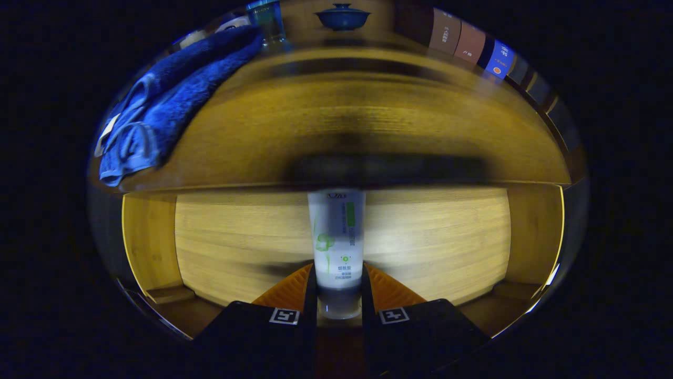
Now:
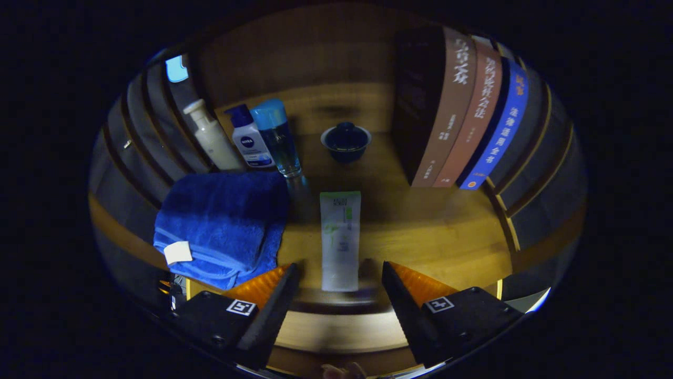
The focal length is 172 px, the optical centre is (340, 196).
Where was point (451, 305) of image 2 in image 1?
on the gripper
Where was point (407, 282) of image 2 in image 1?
on the gripper
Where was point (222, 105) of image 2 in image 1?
out of view
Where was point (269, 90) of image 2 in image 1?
out of view
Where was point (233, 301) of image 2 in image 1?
on the gripper
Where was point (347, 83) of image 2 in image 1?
out of view
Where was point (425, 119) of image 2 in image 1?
out of view
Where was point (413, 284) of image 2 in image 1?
on the gripper
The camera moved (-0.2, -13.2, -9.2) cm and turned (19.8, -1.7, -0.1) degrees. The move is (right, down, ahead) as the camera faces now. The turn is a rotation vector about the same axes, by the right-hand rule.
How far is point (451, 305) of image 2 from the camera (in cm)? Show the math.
In image 1: it moves with the camera, so can't triangulate
Estimated depth: about 5.5 cm
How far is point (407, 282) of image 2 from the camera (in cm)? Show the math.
In image 1: it moves with the camera, so can't triangulate
Estimated depth: about 10.1 cm
